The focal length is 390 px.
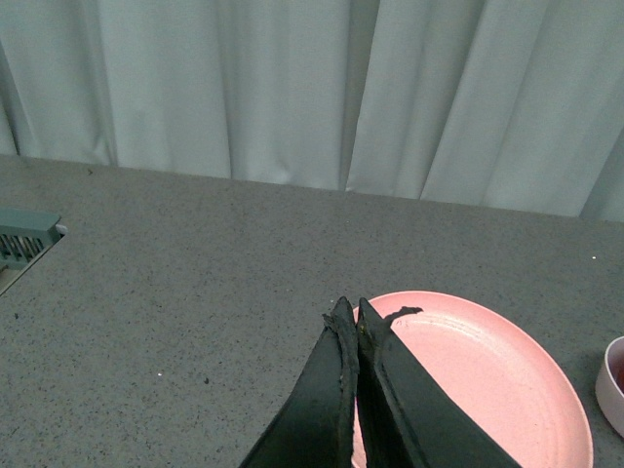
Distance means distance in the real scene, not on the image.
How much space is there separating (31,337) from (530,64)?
68.7cm

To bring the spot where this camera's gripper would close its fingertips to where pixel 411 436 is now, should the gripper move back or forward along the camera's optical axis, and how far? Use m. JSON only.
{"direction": "back", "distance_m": 0.042}

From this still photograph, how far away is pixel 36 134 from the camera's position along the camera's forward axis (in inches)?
26.49

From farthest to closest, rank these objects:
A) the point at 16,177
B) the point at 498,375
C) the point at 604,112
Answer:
the point at 16,177, the point at 604,112, the point at 498,375

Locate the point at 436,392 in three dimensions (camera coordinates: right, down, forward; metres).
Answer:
(0.022, 0.027, 0.068)

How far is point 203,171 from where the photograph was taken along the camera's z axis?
2.234 feet

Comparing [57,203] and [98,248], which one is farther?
[57,203]

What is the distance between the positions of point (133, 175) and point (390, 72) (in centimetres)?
45.6

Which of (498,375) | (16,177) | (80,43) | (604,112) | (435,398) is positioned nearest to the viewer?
(435,398)

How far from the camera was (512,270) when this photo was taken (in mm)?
524

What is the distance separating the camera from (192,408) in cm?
33.8

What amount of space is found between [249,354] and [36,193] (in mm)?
470

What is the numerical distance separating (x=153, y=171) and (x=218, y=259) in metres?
0.287

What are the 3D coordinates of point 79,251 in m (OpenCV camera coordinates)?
(-0.302, 0.014, 0.503)

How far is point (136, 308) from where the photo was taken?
0.428 metres

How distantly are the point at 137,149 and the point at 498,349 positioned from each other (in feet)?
2.055

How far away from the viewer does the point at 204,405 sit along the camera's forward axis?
1.120ft

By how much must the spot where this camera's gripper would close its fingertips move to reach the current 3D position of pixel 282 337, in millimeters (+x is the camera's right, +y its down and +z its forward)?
(-41, 84, 306)

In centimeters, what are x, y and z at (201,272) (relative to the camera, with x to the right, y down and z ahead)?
(-13.7, 4.0, 48.3)

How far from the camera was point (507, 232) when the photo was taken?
600mm

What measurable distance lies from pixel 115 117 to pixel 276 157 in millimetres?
275

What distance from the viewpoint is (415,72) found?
21.38 inches

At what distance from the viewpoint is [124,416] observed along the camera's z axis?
0.329 meters

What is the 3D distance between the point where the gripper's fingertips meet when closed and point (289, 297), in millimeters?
359

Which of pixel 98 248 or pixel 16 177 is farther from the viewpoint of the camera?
pixel 16 177

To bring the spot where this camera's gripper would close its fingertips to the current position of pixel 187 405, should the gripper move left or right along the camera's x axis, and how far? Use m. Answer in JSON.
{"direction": "left", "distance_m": 0.119}

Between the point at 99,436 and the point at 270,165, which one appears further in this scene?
the point at 270,165
